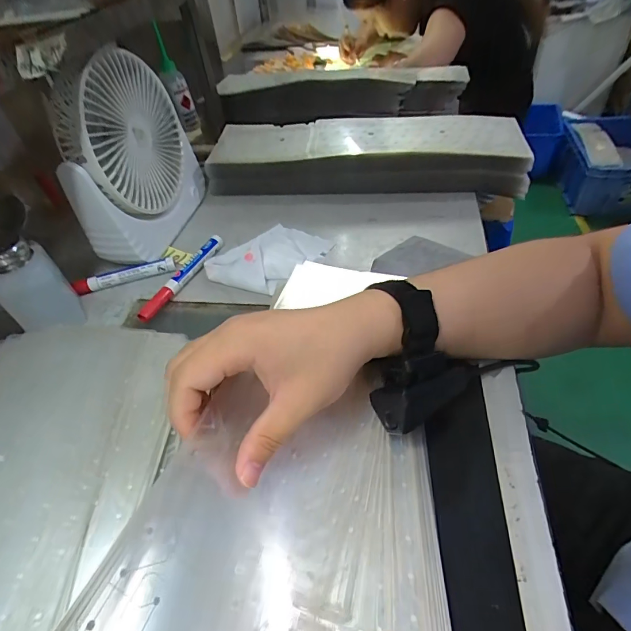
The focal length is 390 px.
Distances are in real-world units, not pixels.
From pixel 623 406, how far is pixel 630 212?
54.98 inches

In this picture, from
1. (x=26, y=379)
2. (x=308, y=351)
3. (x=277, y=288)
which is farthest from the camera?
(x=277, y=288)

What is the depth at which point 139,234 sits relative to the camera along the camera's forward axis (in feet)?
1.489

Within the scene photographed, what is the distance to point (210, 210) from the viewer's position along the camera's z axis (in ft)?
1.851

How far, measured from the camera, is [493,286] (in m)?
0.283

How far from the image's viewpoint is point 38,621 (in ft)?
0.688

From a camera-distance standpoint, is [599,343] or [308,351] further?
[599,343]

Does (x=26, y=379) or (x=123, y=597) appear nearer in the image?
(x=123, y=597)

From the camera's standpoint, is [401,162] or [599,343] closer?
[599,343]

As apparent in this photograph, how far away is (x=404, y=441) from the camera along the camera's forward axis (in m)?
0.269

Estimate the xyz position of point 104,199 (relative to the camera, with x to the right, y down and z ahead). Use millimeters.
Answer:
(-219, -120, 408)

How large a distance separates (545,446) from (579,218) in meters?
2.180

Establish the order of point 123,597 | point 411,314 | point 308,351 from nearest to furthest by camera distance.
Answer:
1. point 123,597
2. point 308,351
3. point 411,314

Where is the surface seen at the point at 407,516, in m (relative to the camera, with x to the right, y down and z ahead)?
(0.055, 0.122, 0.238)

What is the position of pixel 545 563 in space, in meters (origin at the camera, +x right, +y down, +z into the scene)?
(0.137, 0.148, 0.234)

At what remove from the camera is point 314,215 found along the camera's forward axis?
0.528 metres

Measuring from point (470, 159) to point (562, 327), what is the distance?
282mm

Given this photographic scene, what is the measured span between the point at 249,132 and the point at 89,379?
43.9cm

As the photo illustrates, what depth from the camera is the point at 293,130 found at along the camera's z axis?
23.03 inches

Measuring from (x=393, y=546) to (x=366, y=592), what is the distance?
28 mm

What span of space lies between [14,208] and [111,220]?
0.278ft

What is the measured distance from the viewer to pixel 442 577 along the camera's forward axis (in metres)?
0.223

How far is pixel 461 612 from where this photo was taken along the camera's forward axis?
22.0cm
